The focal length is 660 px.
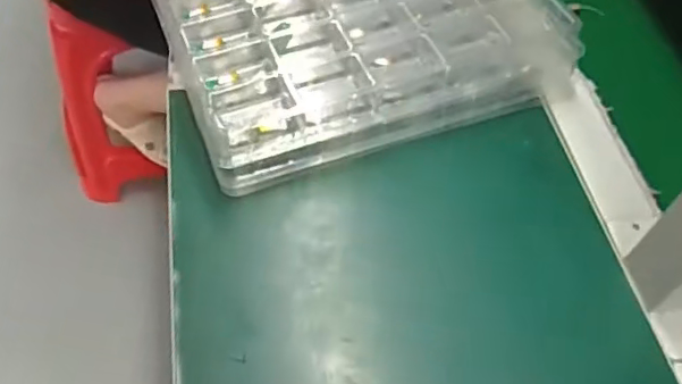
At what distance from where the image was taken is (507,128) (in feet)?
1.716

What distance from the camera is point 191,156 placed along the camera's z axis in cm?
48.9

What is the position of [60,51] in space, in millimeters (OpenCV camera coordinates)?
(-448, -225, 1021)

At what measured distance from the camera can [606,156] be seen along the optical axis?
1.679 ft

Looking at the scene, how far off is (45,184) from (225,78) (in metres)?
0.931

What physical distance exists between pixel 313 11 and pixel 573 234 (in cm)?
26.2

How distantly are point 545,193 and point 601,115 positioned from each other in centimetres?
9.3

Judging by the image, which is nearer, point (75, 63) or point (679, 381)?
point (679, 381)

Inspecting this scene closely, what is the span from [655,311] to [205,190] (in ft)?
1.026

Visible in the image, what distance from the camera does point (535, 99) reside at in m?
0.529

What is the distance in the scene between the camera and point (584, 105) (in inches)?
20.98

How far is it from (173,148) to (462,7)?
0.855 feet

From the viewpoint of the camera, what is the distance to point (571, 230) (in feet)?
1.570

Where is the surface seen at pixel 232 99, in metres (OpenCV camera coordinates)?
(-0.083, -0.071, 0.492)

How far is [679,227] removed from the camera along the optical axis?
1.292 ft

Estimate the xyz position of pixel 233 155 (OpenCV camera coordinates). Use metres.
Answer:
(-0.077, -0.027, 0.466)

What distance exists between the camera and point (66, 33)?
3.281ft

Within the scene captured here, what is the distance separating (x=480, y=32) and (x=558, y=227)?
0.169m

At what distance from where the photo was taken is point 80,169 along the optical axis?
1.236m
